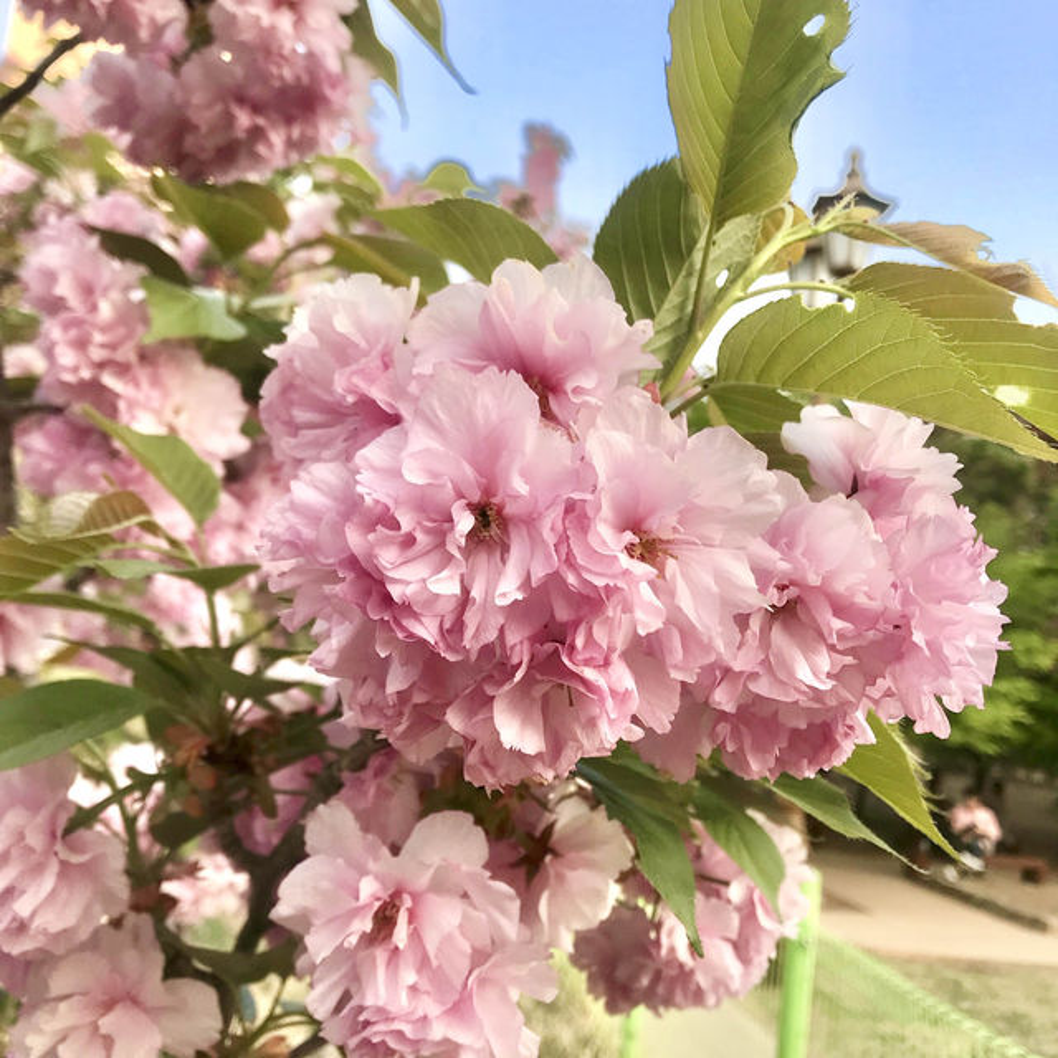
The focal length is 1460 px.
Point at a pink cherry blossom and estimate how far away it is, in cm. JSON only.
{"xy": [412, 941], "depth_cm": 30.5}
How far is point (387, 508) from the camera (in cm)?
24.5
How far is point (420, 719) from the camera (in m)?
0.263
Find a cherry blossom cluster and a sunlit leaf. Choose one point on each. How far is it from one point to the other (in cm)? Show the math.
Cherry blossom cluster: pixel (604, 543), depth ~ 23.8 cm
Sunlit leaf: pixel (868, 364), depth ~ 26.7 cm
Difference across the image ~ 6.0 cm
Depth difference = 26.7 - 23.8 = 2.9 cm
Distance = sqrt(difference across the image**2 + depth difference**2) = sqrt(6.0**2 + 2.9**2) = 6.7 cm
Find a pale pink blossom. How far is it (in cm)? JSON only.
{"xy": [458, 509], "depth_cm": 24.3}
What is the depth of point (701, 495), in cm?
24.9
